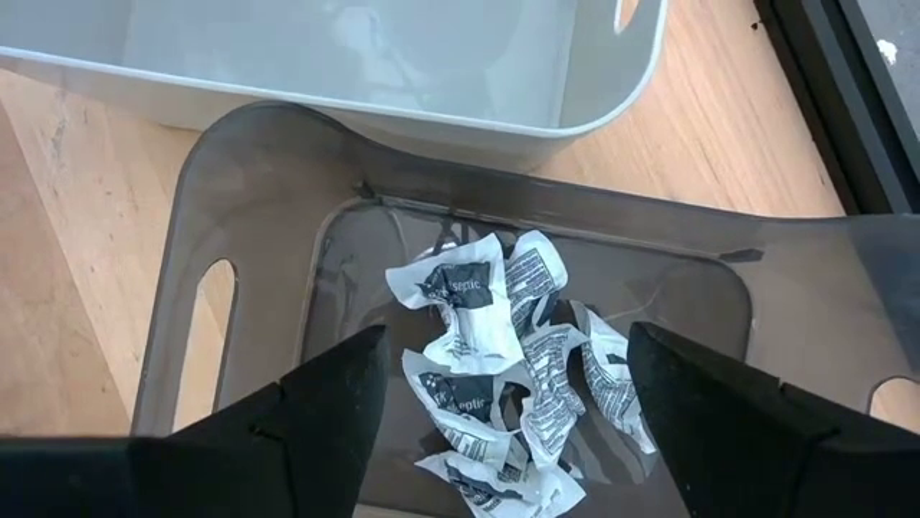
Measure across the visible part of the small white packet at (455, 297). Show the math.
Real size ≈ 4.6 cm
Opposite edges: (440, 253), (481, 373)
Size in pixels = √((481 − 440)² + (373 − 253)²) = 127 px
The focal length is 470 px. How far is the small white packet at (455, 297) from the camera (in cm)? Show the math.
Distance = focal length × real size ÷ size in pixels = 470 × 4.6 ÷ 127 = 17.0 cm
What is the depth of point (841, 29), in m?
0.172
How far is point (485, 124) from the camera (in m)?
0.109
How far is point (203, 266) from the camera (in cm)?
11.7
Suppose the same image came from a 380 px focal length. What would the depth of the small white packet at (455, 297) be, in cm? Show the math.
Distance = focal length × real size ÷ size in pixels = 380 × 4.6 ÷ 127 = 13.8 cm
